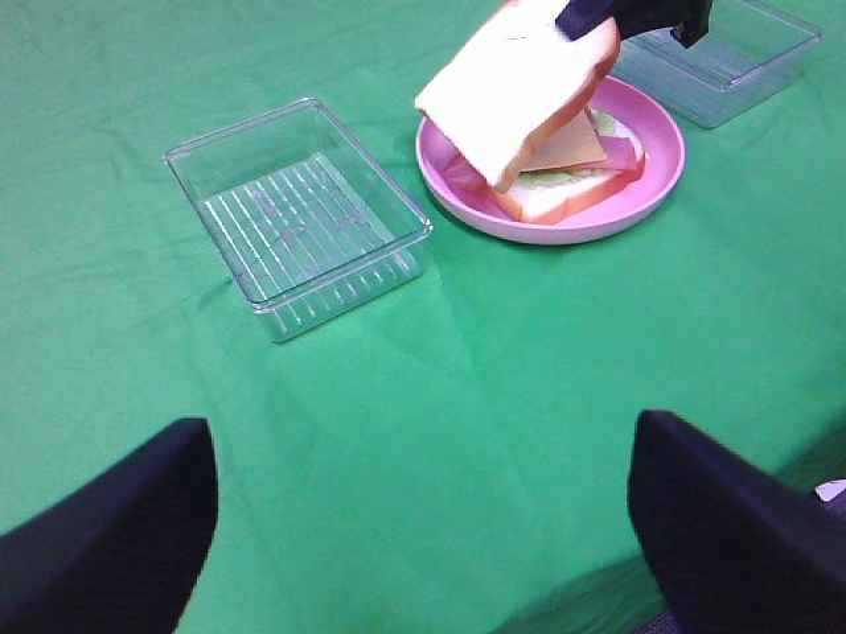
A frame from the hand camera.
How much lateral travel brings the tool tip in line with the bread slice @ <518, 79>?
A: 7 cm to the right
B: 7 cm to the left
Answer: A
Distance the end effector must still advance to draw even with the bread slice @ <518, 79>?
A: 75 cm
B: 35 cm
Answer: B
